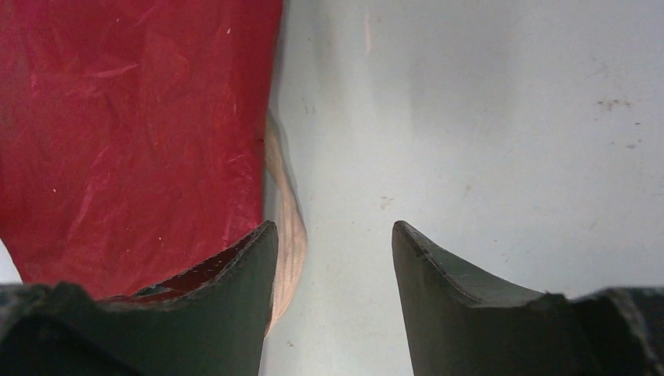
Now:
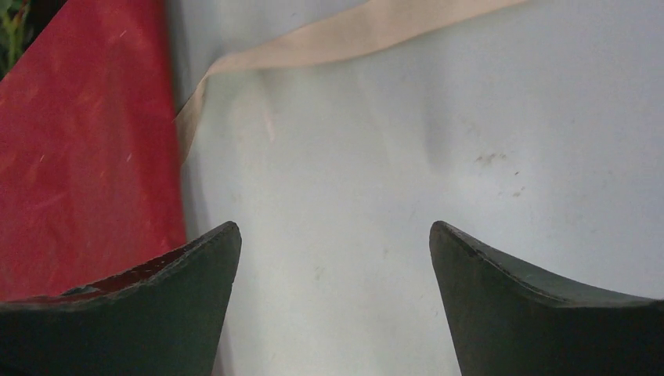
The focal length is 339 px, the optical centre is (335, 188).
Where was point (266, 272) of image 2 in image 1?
[325, 194]
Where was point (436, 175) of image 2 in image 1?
[546, 114]
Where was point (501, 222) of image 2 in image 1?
[605, 173]
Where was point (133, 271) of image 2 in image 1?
on the gripper
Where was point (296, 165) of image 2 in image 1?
[389, 83]
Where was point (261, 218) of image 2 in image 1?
[334, 135]
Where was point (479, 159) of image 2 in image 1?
[599, 103]
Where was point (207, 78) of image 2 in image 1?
out of view
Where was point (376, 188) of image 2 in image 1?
[474, 119]
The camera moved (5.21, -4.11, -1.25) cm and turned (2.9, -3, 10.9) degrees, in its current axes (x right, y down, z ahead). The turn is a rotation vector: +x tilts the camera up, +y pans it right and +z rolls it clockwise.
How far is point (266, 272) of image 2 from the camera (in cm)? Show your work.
Same point in image 1: (325, 194)
Lens distortion: small
Corrected for the turn = (325, 194) rotated by (-2.9, 3, -10.9) degrees = (346, 211)
Parallax in x = 346 - 266 = 80 px
Pixels from centre = 346 - 335 = 11 px
Depth = (focal length * move right - pixels from centre * move ahead) / parallax = (339 * 5.21 - 11 * (-1.25)) / 80 = (1766.19 - (-13.75)) / 80 = 1779.94 / 80 = 22.2 cm
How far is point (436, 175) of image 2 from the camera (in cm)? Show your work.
Same point in image 1: (546, 114)
Lens distortion: small
Corrected for the turn = (546, 114) rotated by (-2.9, 3, -10.9) degrees = (552, 89)
Parallax in x = 552 - 436 = 116 px
Pixels from centre = 552 - 335 = 217 px
Depth = (focal length * move right - pixels from centre * move ahead) / parallax = (339 * 5.21 - 217 * (-1.25)) / 116 = (1766.19 - (-271.25)) / 116 = 2037.44 / 116 = 17.6 cm
